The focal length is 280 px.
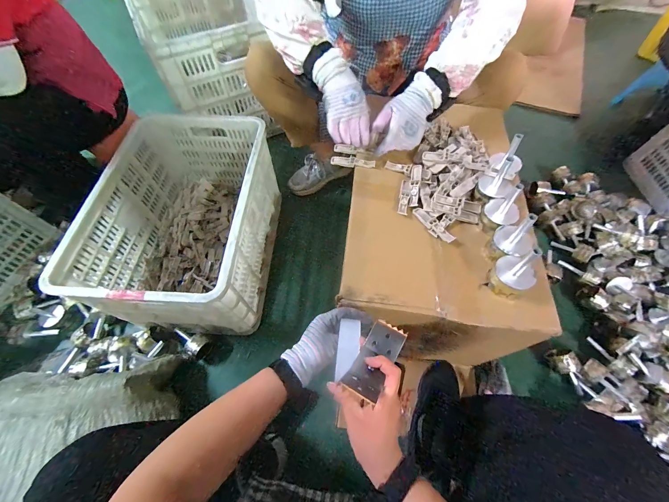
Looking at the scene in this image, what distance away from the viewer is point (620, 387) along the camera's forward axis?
691 mm

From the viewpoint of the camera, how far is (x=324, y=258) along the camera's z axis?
955 millimetres

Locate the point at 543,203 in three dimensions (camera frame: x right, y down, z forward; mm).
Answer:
(724, -165, 976)

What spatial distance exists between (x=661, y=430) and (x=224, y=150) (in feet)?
4.274

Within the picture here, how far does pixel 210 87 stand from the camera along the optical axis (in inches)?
37.54

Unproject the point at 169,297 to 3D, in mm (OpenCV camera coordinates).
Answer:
(-315, 89, 537)

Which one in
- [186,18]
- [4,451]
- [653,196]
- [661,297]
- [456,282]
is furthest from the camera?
[186,18]

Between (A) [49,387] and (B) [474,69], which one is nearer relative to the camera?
(B) [474,69]

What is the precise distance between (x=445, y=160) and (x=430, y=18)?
0.339 m

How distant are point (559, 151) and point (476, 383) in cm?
142.5

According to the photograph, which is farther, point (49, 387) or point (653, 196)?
point (653, 196)

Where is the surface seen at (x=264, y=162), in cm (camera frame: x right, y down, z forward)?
(-20.5, -25.8, 82.9)

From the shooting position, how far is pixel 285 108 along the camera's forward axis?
2.585ft

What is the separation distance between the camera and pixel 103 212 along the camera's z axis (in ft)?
2.235

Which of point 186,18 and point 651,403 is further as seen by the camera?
point 186,18

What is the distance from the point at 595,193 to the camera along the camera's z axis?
1.003 metres

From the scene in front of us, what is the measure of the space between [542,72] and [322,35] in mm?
1734

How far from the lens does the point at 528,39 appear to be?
1.613 metres

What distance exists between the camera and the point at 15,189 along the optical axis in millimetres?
912

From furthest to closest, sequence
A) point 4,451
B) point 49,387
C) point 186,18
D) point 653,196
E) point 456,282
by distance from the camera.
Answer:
point 186,18 > point 653,196 > point 49,387 > point 4,451 > point 456,282

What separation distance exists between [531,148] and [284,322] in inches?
66.58

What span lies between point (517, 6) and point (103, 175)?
97.8 centimetres

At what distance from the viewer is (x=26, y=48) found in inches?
26.07
